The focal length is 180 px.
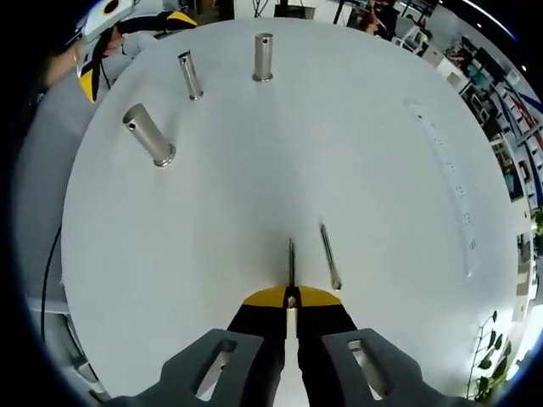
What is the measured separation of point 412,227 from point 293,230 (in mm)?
122

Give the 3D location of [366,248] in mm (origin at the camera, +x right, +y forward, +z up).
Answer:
(69, 136, -34)

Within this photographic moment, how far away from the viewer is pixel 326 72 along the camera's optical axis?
0.669 ft

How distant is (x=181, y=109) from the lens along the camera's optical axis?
16.1 cm

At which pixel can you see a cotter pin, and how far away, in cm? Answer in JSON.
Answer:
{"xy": [292, 260], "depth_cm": 12.8}

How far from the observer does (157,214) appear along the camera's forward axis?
0.127 m

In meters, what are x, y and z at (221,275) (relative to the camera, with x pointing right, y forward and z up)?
(-0.044, 0.120, -0.050)

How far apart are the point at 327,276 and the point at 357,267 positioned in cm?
2.7

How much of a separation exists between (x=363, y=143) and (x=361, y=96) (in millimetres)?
91

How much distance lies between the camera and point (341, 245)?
0.135 metres

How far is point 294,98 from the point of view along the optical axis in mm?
177

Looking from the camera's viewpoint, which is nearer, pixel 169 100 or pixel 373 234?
pixel 373 234

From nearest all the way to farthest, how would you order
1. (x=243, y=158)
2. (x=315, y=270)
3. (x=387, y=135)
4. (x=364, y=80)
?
(x=315, y=270) < (x=243, y=158) < (x=387, y=135) < (x=364, y=80)

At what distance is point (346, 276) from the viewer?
0.418 feet

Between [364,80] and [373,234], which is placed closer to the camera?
[373,234]

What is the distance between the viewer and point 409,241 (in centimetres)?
14.1

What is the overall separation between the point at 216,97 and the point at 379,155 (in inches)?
7.53

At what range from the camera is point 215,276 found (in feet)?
0.390
